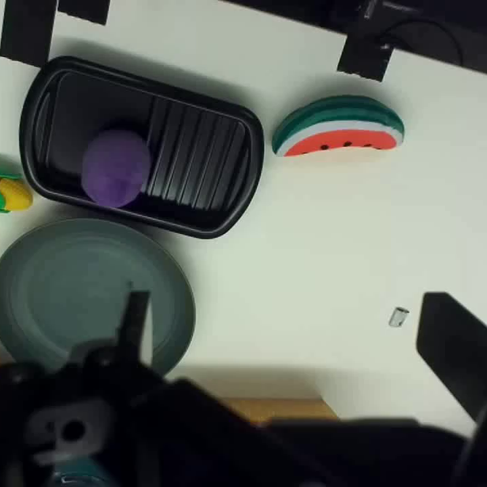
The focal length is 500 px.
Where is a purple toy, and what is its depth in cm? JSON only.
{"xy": [118, 156], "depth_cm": 50.0}
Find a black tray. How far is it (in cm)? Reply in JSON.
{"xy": [87, 99], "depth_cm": 52.4}
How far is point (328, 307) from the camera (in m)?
0.628
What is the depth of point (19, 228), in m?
0.595
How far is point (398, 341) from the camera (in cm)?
64.6
